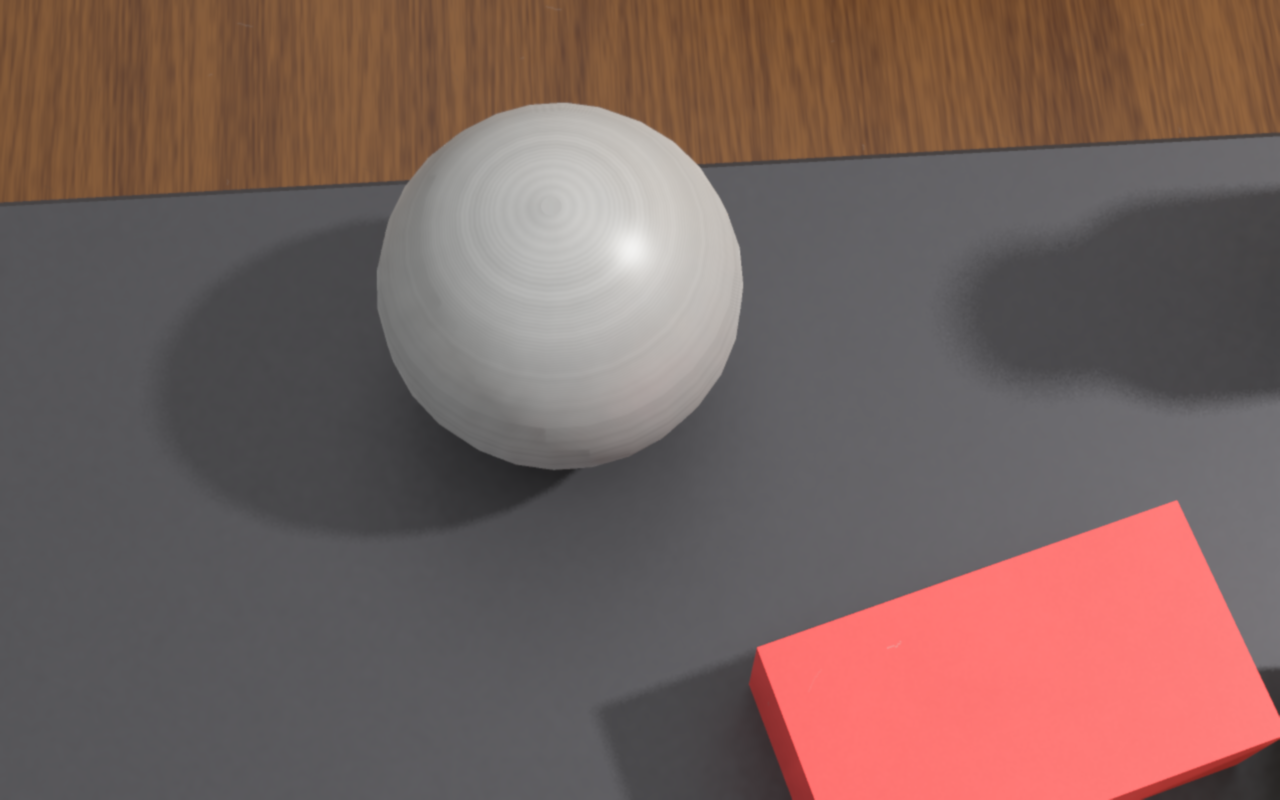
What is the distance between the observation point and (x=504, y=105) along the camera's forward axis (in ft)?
4.462

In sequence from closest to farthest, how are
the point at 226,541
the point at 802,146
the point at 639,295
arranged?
the point at 639,295, the point at 226,541, the point at 802,146

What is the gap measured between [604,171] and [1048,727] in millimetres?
121

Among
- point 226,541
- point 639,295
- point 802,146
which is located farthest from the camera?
point 802,146

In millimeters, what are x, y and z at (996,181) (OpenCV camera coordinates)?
(74, -45, 396)

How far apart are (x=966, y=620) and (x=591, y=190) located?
98mm

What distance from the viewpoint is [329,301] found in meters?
0.388

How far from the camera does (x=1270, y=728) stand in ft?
1.070

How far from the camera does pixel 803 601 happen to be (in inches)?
14.38

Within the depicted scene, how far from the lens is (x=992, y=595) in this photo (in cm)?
33.4

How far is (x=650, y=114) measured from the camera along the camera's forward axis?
4.451ft

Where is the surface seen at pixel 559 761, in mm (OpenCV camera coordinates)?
(-15, 67, 355)

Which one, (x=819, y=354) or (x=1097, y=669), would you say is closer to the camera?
(x=1097, y=669)

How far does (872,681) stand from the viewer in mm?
329

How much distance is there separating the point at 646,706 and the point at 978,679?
0.212ft

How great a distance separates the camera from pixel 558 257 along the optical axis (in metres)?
0.318

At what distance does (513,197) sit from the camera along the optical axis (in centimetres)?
32.2

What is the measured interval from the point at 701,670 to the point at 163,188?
1.056 metres

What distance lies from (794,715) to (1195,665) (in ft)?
0.229

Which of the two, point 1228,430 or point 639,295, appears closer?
point 639,295

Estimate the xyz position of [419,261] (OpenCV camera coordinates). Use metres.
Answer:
(-0.038, -0.024, 0.328)

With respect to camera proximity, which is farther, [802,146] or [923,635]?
[802,146]

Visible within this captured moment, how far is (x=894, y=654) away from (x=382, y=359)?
4.74 inches
